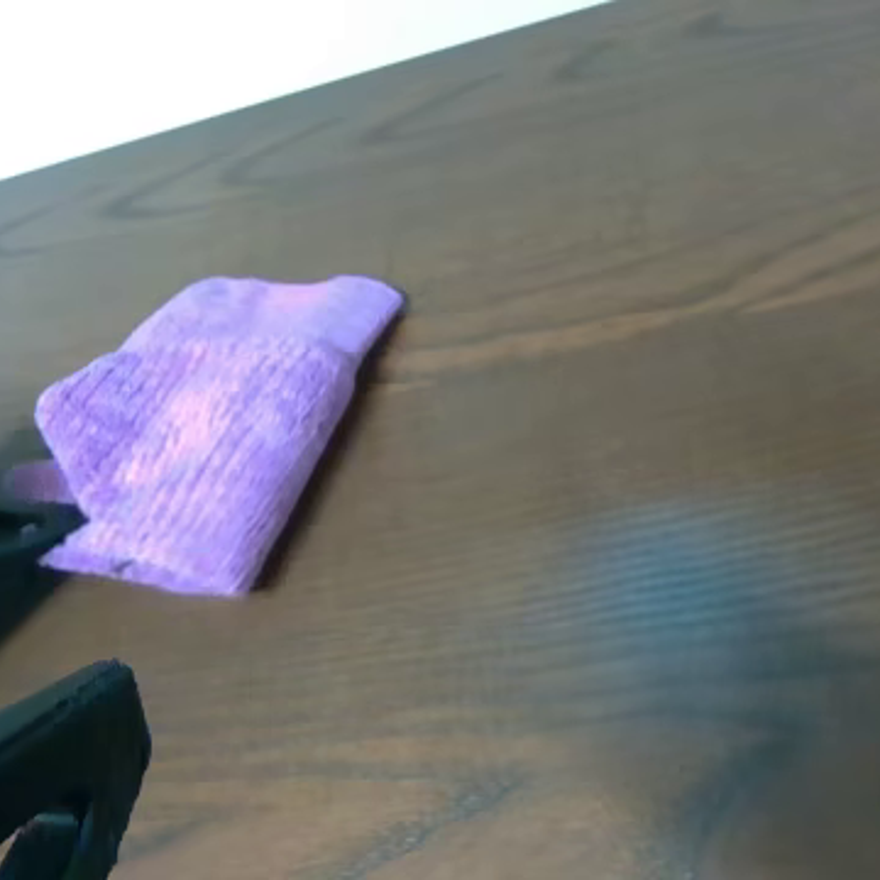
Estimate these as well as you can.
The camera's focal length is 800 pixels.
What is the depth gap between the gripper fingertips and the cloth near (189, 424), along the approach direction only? 249 mm
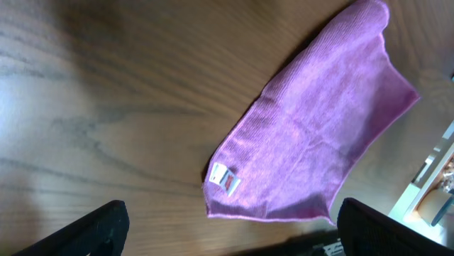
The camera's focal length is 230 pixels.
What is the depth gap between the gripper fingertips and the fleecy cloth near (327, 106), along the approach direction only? 217 mm
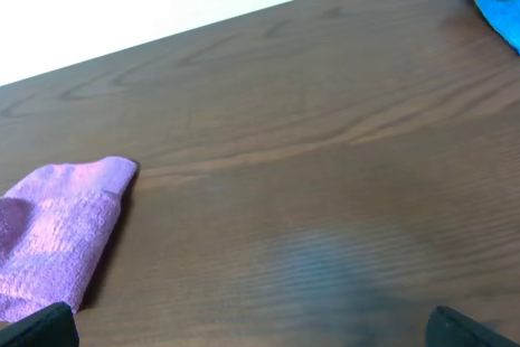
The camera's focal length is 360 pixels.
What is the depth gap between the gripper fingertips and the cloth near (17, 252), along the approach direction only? 202 mm
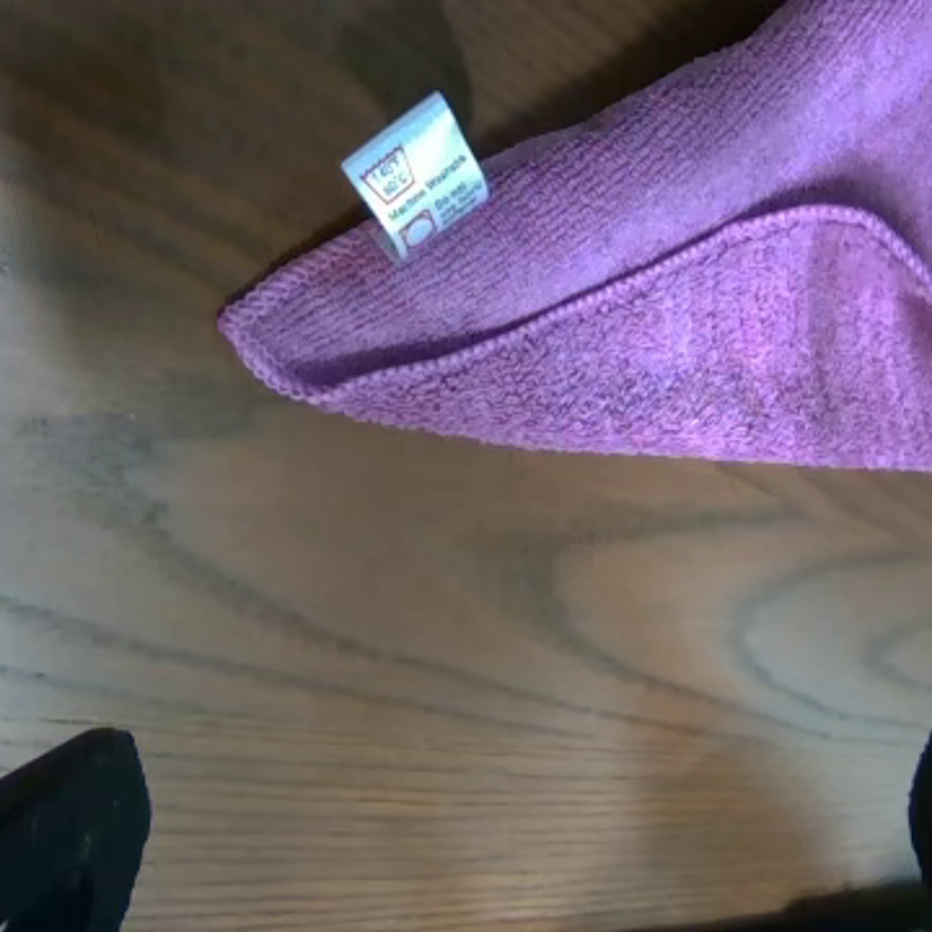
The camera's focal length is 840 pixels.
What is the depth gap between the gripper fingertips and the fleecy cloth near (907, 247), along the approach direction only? 162 mm
